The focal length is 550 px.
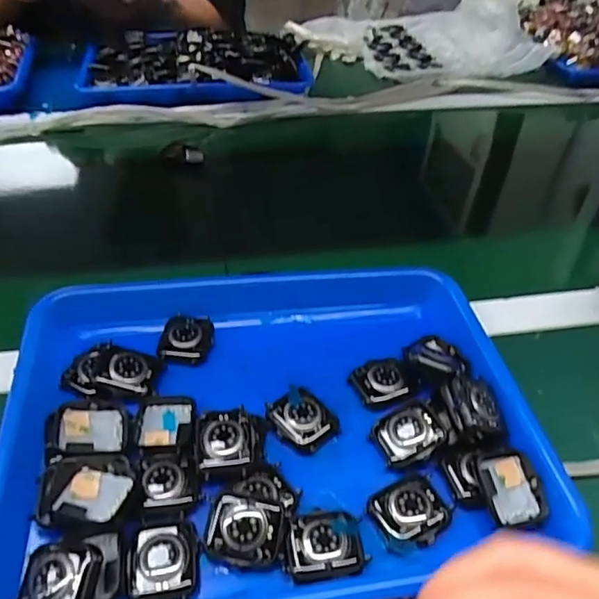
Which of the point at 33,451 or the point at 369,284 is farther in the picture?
the point at 369,284

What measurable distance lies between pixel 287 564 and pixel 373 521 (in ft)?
0.18

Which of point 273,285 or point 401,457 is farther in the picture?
point 273,285

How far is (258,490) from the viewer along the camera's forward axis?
32.1 centimetres

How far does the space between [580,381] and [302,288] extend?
226 millimetres

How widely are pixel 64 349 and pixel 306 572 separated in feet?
0.74

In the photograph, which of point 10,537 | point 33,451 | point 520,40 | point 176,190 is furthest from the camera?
point 176,190

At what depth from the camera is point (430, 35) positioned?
3.285 feet

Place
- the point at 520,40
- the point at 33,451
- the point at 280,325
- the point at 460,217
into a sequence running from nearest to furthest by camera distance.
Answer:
1. the point at 33,451
2. the point at 280,325
3. the point at 520,40
4. the point at 460,217

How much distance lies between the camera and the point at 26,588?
0.28 m

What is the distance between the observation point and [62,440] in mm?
332

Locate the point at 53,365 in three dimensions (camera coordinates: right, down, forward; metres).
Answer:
(-0.169, 0.045, 0.377)

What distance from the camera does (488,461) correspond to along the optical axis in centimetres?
33.0

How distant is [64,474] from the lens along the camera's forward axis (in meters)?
0.31

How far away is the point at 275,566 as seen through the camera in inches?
11.69

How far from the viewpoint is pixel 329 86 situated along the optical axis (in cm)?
89.3

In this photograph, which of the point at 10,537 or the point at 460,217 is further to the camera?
the point at 460,217

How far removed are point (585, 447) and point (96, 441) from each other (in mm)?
331

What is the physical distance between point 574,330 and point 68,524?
0.39 m

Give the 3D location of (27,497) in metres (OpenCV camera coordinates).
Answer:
(-0.156, 0.113, 0.316)

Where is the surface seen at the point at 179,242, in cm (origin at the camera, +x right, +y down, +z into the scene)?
(-27.1, -13.0, 124.7)

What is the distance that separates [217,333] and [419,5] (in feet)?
7.83

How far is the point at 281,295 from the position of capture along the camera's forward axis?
452 mm
